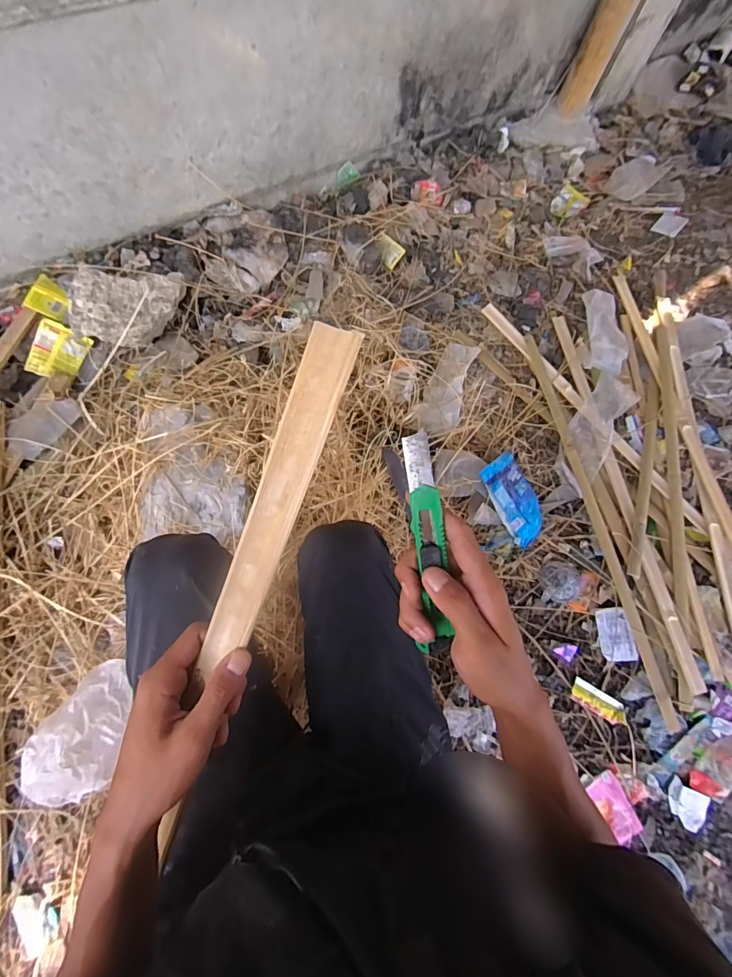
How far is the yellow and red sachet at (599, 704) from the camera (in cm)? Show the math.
Opposite edges: (571, 689), (627, 723)
Real size ≈ 13.3 cm
Size in the image = √((627 - 571)² + (723 - 689)²) = 66 px
Focal length ≈ 430 px
Distance = focal length × real size / size in the image = 430 × 13.3 / 66 = 86.7 cm
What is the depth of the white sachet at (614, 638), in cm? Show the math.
Opposite edges: (607, 608), (622, 663)
Real size ≈ 12.3 cm
Size in the image = √((622 - 607)² + (663 - 608)²) = 57 px
Distance = focal length × real size / size in the image = 430 × 12.3 / 57 = 92.8 cm
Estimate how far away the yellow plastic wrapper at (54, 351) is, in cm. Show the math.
Opposite edges: (32, 342), (84, 361)
Real size ≈ 12.4 cm
Size in the image = √((84 - 32)² + (361 - 342)²) = 55 px
Distance = focal length × real size / size in the image = 430 × 12.4 / 55 = 96.9 cm
